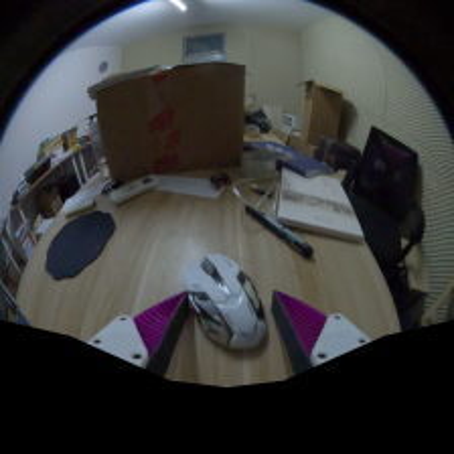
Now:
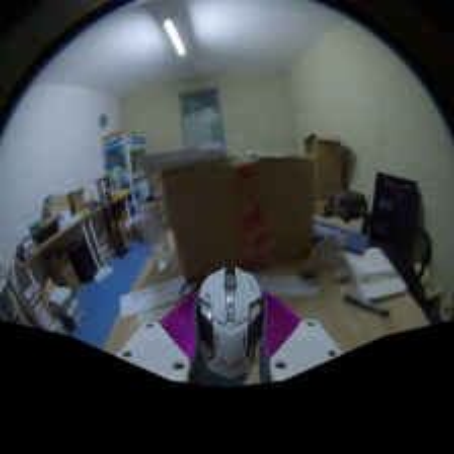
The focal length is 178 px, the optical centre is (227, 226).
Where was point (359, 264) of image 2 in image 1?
[295, 182]
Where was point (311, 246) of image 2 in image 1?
[241, 154]
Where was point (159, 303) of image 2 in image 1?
[86, 198]
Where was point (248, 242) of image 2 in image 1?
[161, 140]
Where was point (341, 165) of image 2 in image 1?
[340, 116]
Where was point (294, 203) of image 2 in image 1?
[212, 103]
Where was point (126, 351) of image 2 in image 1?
on the gripper
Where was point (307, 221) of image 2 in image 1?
[231, 125]
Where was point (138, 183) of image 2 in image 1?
hidden
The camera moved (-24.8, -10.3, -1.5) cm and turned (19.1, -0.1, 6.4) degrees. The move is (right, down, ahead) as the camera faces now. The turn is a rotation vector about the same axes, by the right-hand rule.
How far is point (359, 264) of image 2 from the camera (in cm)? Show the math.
In image 1: (295, 182)
Lens distortion: too large to triangulate
Depth by eye ≈ 41.6 cm
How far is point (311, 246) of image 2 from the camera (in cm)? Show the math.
In image 1: (241, 154)
Lens distortion: too large to triangulate
Depth by eye ≈ 53.0 cm
